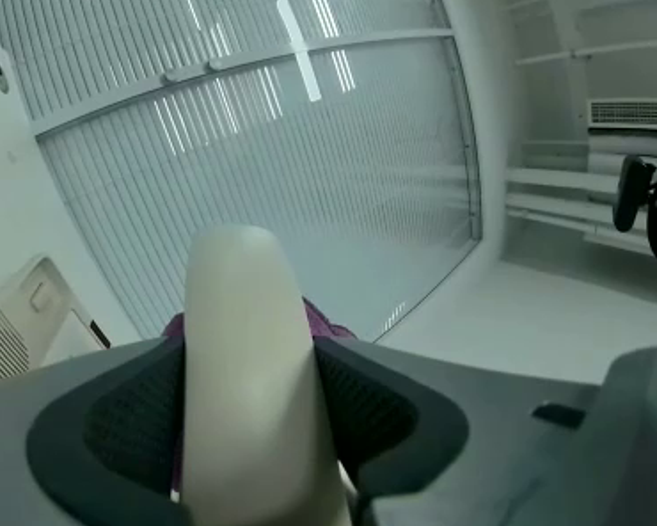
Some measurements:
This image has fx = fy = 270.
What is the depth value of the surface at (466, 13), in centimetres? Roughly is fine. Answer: 101 centimetres
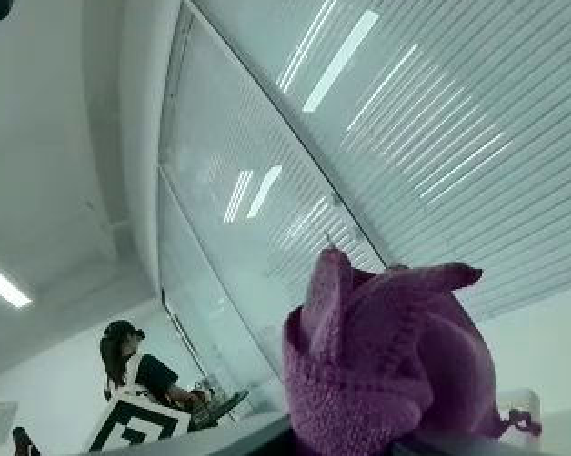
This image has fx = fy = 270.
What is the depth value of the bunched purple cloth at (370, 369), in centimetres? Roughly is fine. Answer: 7 centimetres
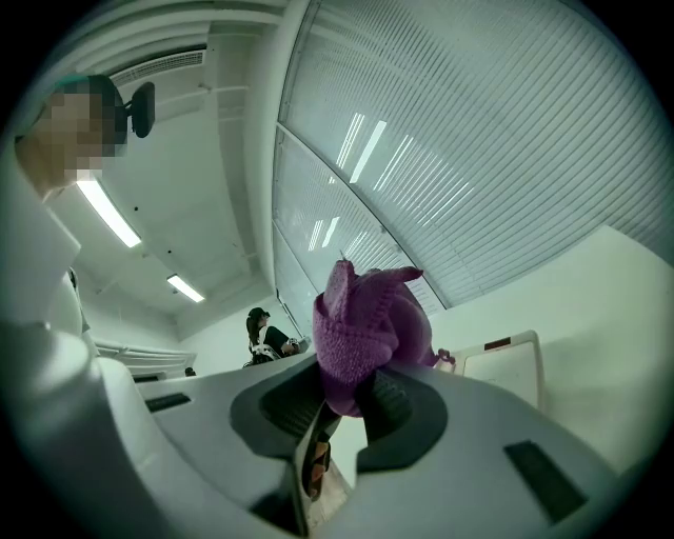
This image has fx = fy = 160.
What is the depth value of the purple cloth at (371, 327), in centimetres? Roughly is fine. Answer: 8 centimetres
